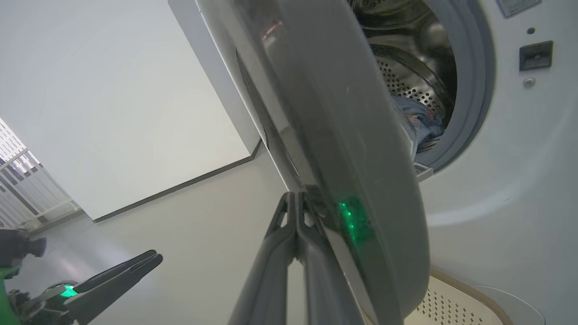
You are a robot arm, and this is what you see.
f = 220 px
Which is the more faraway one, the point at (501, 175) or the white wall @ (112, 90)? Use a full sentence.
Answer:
From the camera's viewpoint, the farther of the point at (501, 175) and the white wall @ (112, 90) is the white wall @ (112, 90).
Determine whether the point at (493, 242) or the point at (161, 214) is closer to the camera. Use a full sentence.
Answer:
Between the point at (161, 214) and the point at (493, 242), the nearer to the camera turns out to be the point at (493, 242).
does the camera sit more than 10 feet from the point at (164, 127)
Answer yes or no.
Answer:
no
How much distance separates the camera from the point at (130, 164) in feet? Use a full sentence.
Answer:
The range from the camera to the point at (130, 164) is 5.4 feet.
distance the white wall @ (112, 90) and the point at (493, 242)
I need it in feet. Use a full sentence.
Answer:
As the crow flies, the white wall @ (112, 90) to the point at (493, 242) is 6.1 feet.
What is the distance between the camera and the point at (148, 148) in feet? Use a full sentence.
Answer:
The camera is separated from the point at (148, 148) by 5.1 feet.
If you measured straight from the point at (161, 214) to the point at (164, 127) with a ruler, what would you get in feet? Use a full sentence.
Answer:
The real-world distance between the point at (161, 214) and the point at (164, 127) is approximately 1.9 feet.
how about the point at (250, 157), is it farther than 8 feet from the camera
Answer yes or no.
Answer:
no
